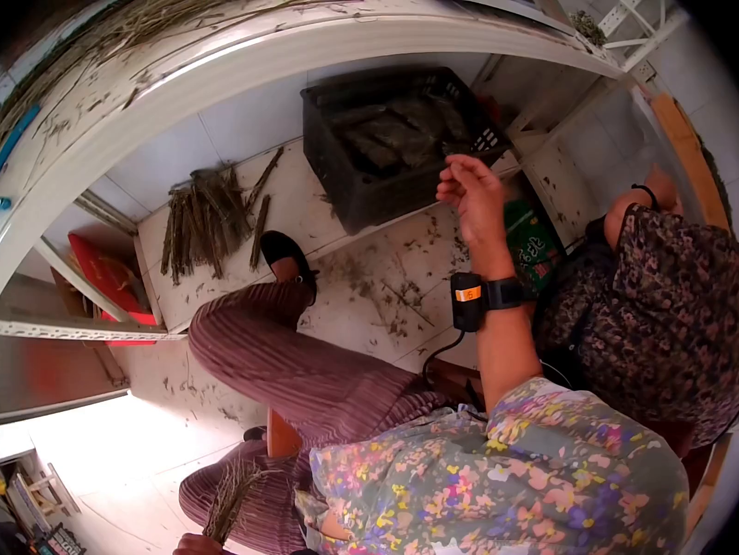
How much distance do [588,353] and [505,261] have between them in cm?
25.3

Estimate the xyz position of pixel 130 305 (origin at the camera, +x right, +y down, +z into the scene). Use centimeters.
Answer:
(-67.6, 6.7, 59.1)

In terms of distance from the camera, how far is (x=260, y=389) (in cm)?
33.2

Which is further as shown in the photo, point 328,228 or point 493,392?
point 328,228

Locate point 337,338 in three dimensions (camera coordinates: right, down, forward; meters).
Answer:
(-0.104, 0.201, 0.919)

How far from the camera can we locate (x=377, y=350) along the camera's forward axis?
93.2 cm

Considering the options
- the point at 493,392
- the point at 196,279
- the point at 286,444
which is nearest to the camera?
the point at 493,392

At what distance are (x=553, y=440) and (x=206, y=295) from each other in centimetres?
82.8

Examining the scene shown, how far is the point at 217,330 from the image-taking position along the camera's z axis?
338mm

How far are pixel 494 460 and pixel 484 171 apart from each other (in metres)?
0.332

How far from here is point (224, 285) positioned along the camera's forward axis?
0.737 meters

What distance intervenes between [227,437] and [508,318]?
95.3 cm

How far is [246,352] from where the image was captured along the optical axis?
1.096ft

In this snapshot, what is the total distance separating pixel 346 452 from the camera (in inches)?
11.95

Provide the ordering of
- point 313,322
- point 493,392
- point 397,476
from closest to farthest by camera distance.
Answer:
point 397,476 → point 493,392 → point 313,322

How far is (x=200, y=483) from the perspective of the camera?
1.267 feet

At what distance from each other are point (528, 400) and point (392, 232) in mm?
851

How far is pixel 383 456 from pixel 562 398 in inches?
8.05

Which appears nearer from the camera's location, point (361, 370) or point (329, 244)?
point (361, 370)

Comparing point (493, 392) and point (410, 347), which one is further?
point (410, 347)

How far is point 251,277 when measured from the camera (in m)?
0.756

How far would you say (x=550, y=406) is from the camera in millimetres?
208

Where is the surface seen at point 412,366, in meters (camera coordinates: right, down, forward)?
(0.153, 0.309, 0.952)
